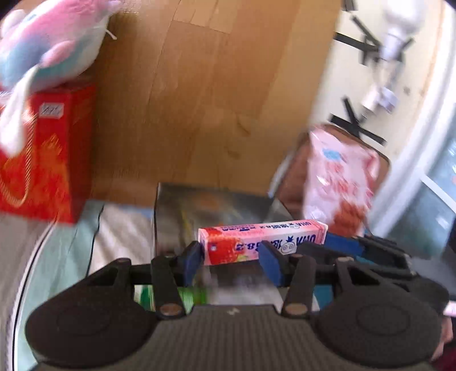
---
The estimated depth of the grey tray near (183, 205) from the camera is 25.9 cm.
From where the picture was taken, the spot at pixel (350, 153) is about 37.0 cm away.
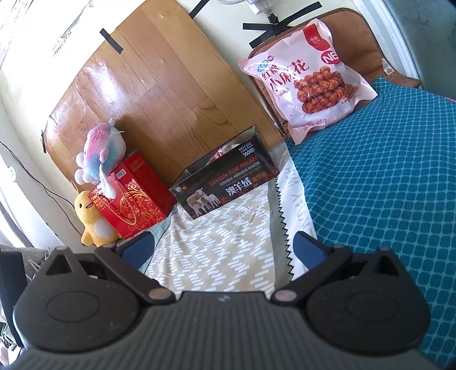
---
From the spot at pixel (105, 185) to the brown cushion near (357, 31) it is 76.6 cm.
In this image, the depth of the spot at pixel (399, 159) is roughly 18.4 cm.
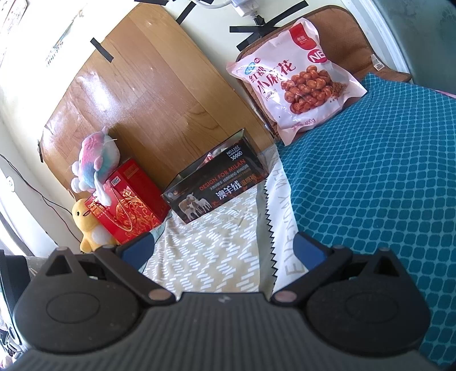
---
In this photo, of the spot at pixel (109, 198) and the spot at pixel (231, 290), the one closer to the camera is the spot at pixel (231, 290).
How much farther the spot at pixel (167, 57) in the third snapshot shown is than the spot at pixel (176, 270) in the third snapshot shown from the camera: 15.0 cm.
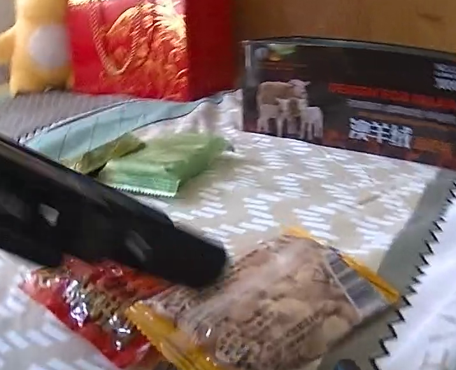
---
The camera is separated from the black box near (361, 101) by 35.2 cm.
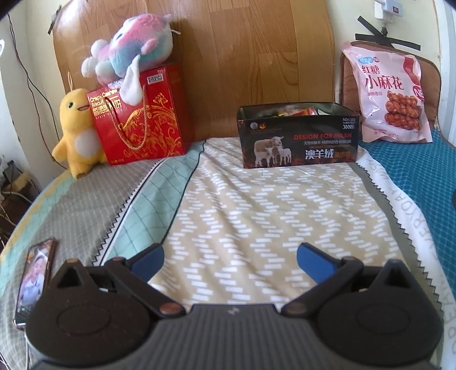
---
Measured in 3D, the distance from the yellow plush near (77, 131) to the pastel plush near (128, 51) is 23.3 cm.
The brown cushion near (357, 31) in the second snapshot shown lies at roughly 35.4 cm from the camera.
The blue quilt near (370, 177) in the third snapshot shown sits 19.2 cm from the camera.
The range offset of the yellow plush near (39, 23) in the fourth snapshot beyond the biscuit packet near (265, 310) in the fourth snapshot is 46.5 cm.
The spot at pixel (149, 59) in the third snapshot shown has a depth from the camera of 46.3 cm.
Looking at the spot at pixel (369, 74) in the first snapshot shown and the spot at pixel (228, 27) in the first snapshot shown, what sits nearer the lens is the spot at pixel (228, 27) in the first snapshot shown.
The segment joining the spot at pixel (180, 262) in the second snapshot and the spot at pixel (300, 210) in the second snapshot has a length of 20.1 cm.
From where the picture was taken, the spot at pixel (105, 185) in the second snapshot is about 49.3 cm away.
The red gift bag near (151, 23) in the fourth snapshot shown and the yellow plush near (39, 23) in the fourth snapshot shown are 19.8 cm apart.
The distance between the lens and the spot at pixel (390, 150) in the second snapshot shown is 20.6 cm.
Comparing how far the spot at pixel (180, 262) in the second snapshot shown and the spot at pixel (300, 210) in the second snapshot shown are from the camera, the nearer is the spot at pixel (300, 210) in the second snapshot shown.
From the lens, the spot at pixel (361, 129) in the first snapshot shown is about 41.1 cm away.
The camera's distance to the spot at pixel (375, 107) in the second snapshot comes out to 30.0 cm.
